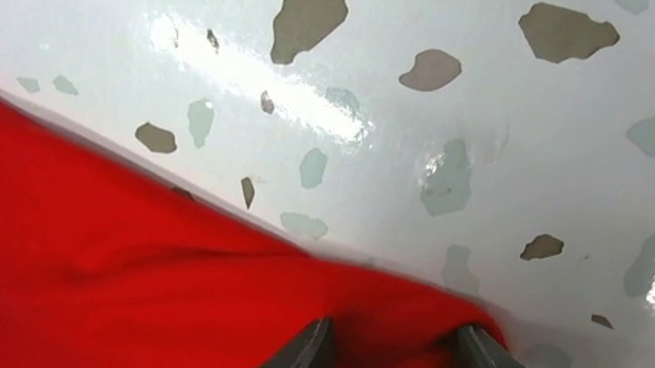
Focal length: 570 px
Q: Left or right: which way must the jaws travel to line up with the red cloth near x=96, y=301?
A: Left.
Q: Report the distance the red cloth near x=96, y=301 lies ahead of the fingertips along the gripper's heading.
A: 1.1in.
